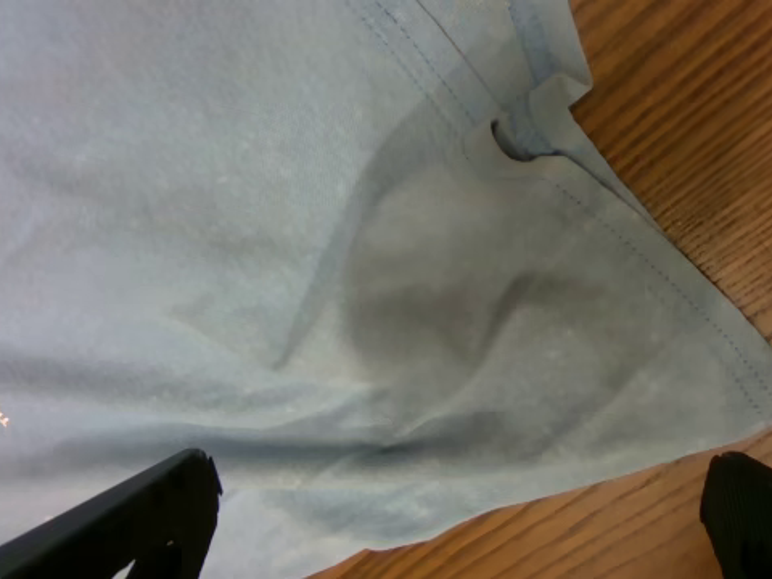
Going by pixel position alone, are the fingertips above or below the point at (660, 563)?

above

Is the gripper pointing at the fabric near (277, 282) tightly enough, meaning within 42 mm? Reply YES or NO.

NO

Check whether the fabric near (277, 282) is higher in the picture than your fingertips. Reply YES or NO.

YES

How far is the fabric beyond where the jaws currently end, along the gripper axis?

roughly 99 mm

